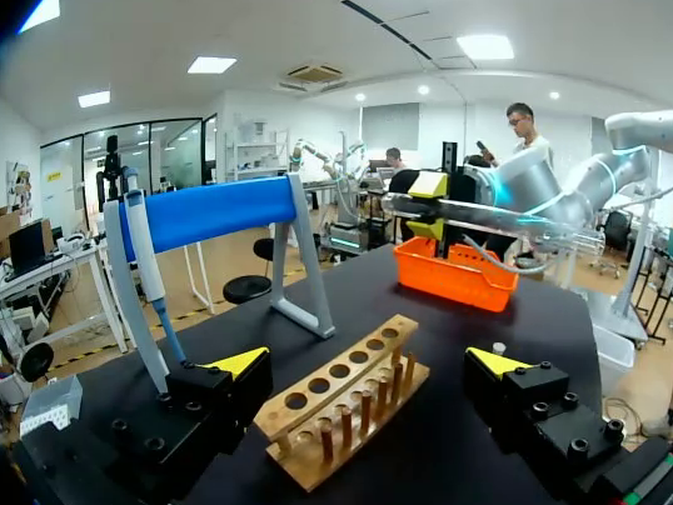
Pixel x=538, y=189 appears at a camera distance of 33 centimeters.
Pixel x=298, y=143 appears at a camera distance of 273 centimeters.
Pixel x=442, y=93 appears at a camera distance of 404 centimeters.
Pixel x=561, y=81 appears at a camera distance of 202 centimeters.
Pixel x=423, y=59 appears at a camera distance of 282 centimeters.
Pixel x=174, y=120 appears at a camera distance of 433 centimeters.
